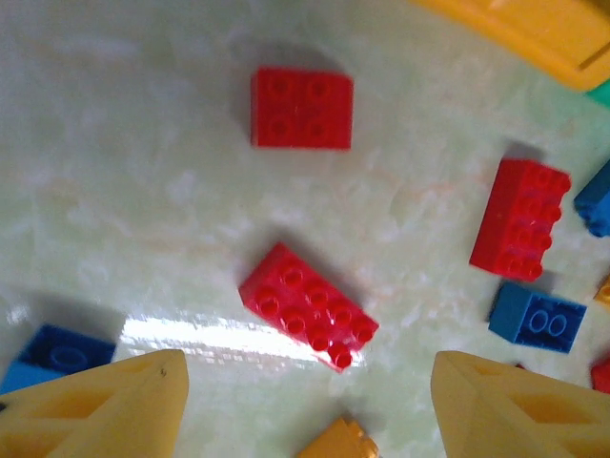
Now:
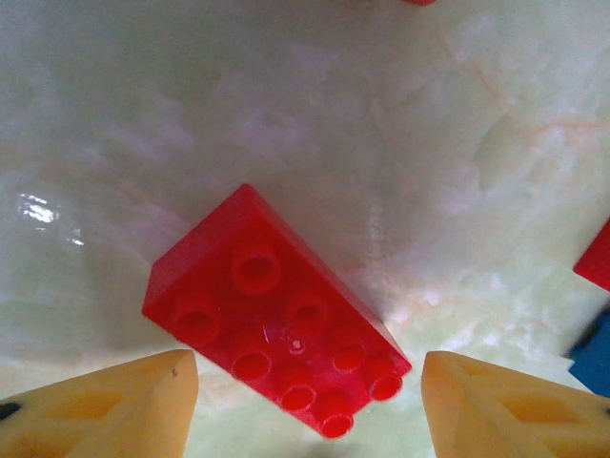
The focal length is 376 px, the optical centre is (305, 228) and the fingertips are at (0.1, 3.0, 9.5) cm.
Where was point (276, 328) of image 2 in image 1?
[305, 306]
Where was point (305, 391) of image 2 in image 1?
[323, 340]
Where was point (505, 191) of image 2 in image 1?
[412, 225]
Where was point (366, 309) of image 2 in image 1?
[350, 298]
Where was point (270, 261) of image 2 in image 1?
[298, 273]
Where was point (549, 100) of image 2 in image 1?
[421, 178]
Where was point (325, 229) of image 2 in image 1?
[321, 258]
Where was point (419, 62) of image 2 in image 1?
[351, 173]
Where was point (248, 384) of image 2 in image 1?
[294, 339]
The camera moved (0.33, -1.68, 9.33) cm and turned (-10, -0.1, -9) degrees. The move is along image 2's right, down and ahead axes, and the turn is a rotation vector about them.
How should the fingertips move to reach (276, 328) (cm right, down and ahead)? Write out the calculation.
Match in image 1: (305, 306)
Lens distortion: small
Corrected for the turn = (305, 306) rotated by (10, 0.1, 9) degrees = (299, 239)
Shift in y = 239 - 328 = -89 px
Pixels from centre = 239 - 228 = 11 px
Depth = (focal length · move down - pixels from centre · move ahead) / shift = (376 · (-1.68) - 11 · 9.33) / (-89) = (-631.68 - 102.63) / (-89) = -734.31 / (-89) = 8.3 cm
Right of the camera = (x - centre x) · depth / focal length = (276 - 305) · 8.3 / 376 = -0.6 cm
Down from the camera = (y - centre y) · depth / focal length = (328 - 228) · 8.3 / 376 = 2.2 cm
Offset = (right, down, depth) - fingertips = (-0.6, 2.2, 8.3) - (0.1, 3.0, 9.5) = (-0.7, -0.8, -1.2) cm
Would the fingertips close on that exact spot? maybe
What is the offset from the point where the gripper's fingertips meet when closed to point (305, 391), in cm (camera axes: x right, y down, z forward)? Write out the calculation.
Match in image 1: (323, 340)
Lens distortion: small
Corrected for the turn = (323, 340) rotated by (10, 0.1, 9) degrees = (311, 273)
Shift in y = 273 - 391 = -118 px
Pixels from centre = 273 - 228 = 45 px
Depth = (focal length · move down - pixels from centre · move ahead) / shift = (376 · (-1.68) - 45 · 9.33) / (-118) = (-631.68 - 419.85) / (-118) = -1051.53 / (-118) = 8.9 cm
Right of the camera = (x - centre x) · depth / focal length = (305 - 305) · 8.9 / 376 = 0.0 cm
Down from the camera = (y - centre y) · depth / focal length = (391 - 228) · 8.9 / 376 = 3.9 cm
Offset = (right, down, depth) - fingertips = (0.0, 3.9, 8.9) - (0.1, 3.0, 9.5) = (-0.1, 0.9, -0.6) cm
Would the fingertips close on that exact spot? yes
